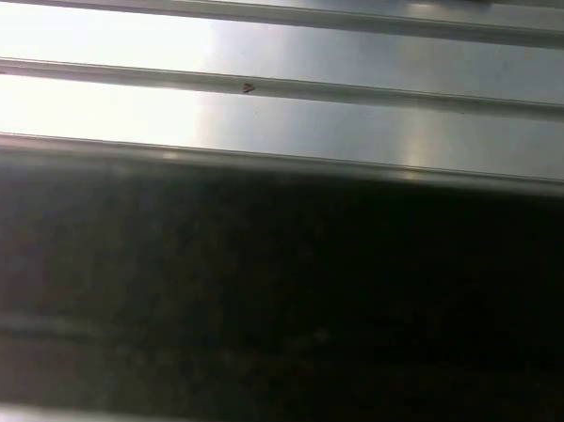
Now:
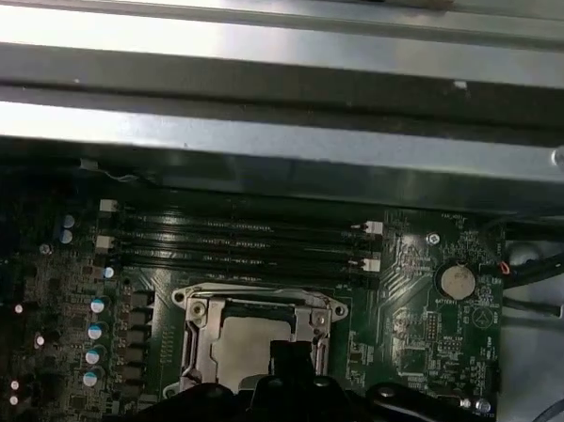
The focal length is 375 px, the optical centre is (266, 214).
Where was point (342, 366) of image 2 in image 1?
out of view
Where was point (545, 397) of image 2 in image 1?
out of view
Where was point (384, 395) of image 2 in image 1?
on the gripper
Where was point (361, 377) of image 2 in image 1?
out of view
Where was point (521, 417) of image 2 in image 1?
out of view
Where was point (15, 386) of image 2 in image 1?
out of view
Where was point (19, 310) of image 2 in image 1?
out of view
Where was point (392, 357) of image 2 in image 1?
out of view
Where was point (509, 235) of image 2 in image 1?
out of view
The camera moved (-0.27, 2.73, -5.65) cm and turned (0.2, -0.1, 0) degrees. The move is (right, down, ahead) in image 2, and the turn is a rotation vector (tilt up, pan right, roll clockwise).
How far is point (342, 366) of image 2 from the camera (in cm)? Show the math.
In image 1: out of view, so can't triangulate
Estimated depth ≈ 21.6 cm
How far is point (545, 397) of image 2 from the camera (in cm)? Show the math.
In image 1: out of view, so can't triangulate
Estimated depth ≈ 22.9 cm
